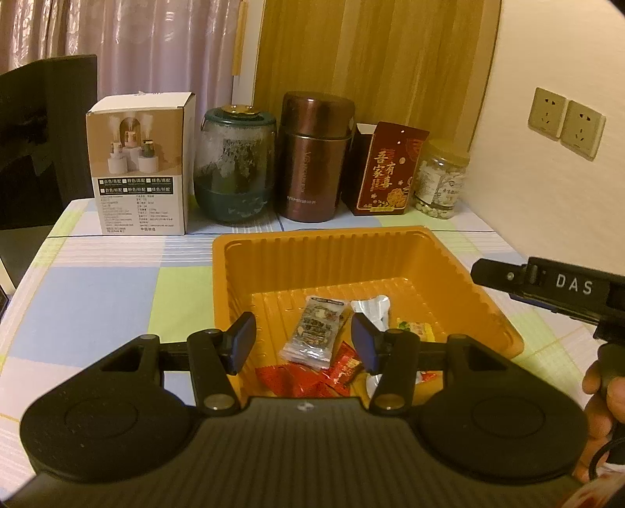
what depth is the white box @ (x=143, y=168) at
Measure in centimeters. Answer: Somewhere near 32.0 cm.
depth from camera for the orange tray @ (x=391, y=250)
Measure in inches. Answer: It's roughly 14.1 in from the lens.
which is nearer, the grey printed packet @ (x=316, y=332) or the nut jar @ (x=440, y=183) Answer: Going with the grey printed packet.
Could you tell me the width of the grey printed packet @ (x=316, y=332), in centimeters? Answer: That'd be about 3.9 cm.
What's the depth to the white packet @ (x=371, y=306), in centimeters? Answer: Its depth is about 29.3 cm.
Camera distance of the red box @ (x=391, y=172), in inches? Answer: Its depth is about 18.4 in.
